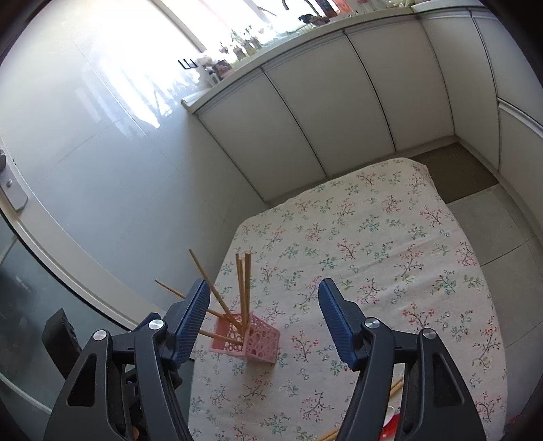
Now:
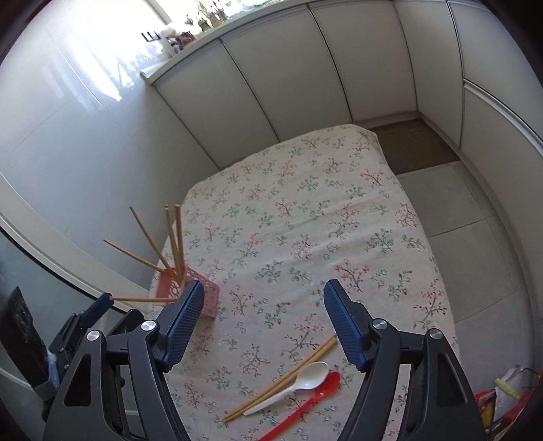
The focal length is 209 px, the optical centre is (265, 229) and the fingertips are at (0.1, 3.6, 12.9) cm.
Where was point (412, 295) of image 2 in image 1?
[472, 335]
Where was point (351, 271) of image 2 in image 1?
[417, 315]
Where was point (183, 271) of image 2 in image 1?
[248, 320]
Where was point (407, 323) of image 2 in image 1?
[467, 361]
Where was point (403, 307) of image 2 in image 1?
[464, 347]
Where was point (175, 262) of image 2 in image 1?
[242, 311]
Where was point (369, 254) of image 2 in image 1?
[434, 297]
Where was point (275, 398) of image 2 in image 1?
out of view
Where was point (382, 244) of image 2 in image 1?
[446, 286]
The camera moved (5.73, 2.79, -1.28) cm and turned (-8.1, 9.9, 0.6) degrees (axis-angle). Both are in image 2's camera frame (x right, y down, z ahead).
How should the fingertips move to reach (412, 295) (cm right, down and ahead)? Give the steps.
Match in image 1: (472, 335)
Lens distortion: too large to triangulate
Depth by eye ≈ 23.8 cm
Right of the camera ≈ 21.6 cm
Down from the camera ≈ 9.8 cm
Offset = (right, down, depth) − fingertips = (21.6, 9.8, 23.8) − (0.1, 3.6, 12.9) = (21.5, 6.2, 10.9) cm
Is that point where the fingertips would close? no
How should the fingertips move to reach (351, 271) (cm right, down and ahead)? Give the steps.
Match in image 1: (417, 315)
Lens distortion: too large to triangulate
Depth by eye ≈ 30.8 cm
Right of the camera ≈ 13.7 cm
Down from the camera ≈ 6.7 cm
Offset = (right, down, depth) − fingertips = (13.7, 6.7, 30.8) − (0.1, 3.6, 12.9) = (13.6, 3.1, 17.9) cm
Is that point where the fingertips would close? no
